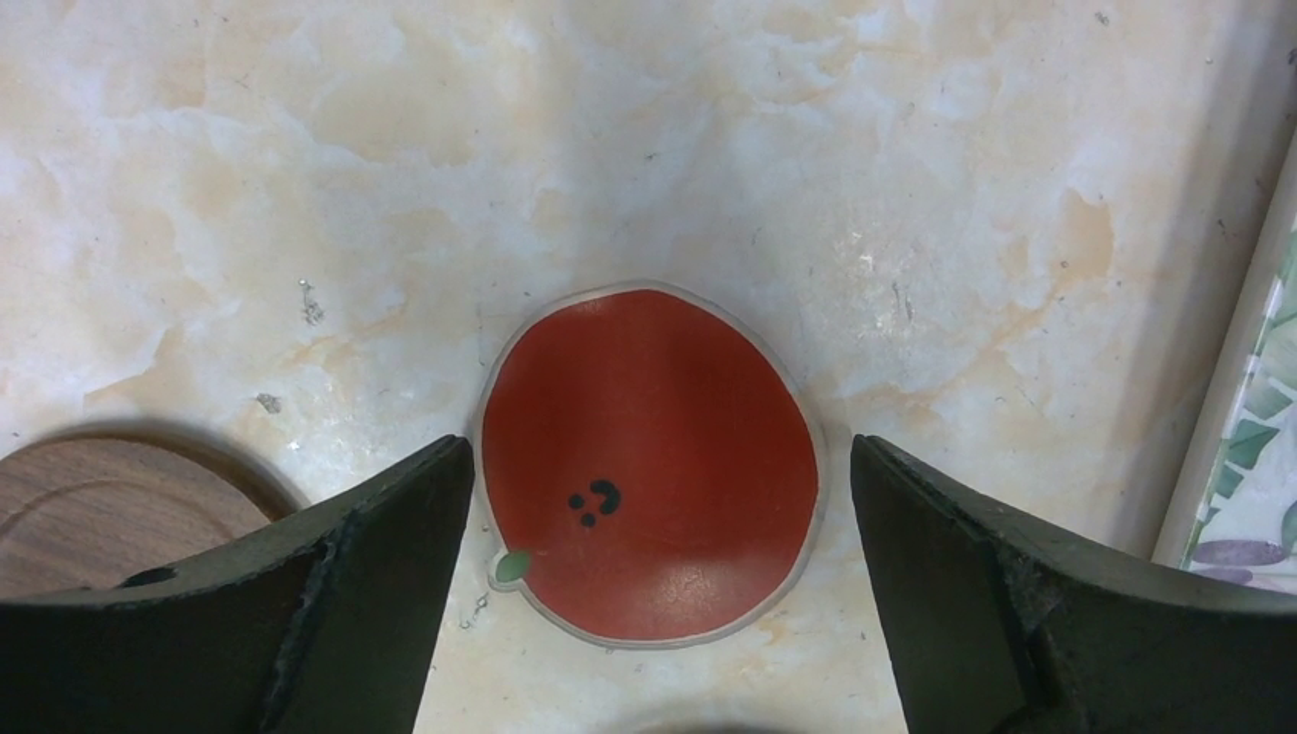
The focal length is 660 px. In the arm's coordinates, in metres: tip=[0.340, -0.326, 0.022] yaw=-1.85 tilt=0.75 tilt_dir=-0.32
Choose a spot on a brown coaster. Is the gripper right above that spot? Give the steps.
Brown coaster: at (91, 503)
Where the gripper would land: (658, 448)
Offset right in the image ≈ -0.130 m
Offset up in the image ≈ -0.012 m
Image right, in the arm's axes = (cos(yaw), sin(yaw)) = (cos(-1.85), sin(-1.85)) = (-0.276, -0.961)
Image up, in the arm's axes = (-sin(yaw), cos(yaw)) = (0.961, -0.276)
Move = offset right × image right + offset up × image up = -0.130 × (-0.276, -0.961) + (-0.012) × (0.961, -0.276) = (0.024, 0.128) m
New position = tip + move = (0.340, -0.326) + (0.024, 0.128) = (0.364, -0.198) m
Distance to move = √(0.024² + 0.128²) = 0.130 m
Lined up (within 0.02 m)? 0.130 ≥ 0.02, so no
